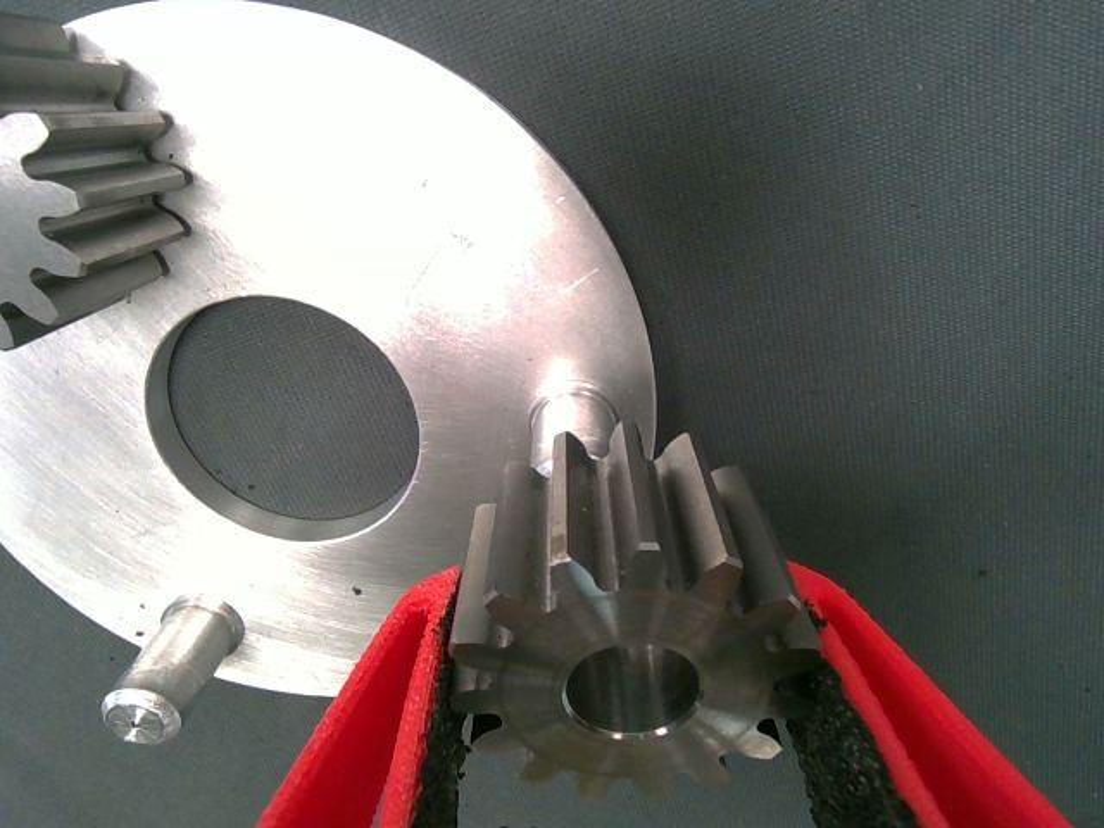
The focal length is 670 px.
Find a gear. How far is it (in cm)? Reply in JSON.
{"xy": [627, 642], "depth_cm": 7.3}
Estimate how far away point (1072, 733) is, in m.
0.165
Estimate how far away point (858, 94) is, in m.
0.105
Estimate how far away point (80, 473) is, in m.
0.129
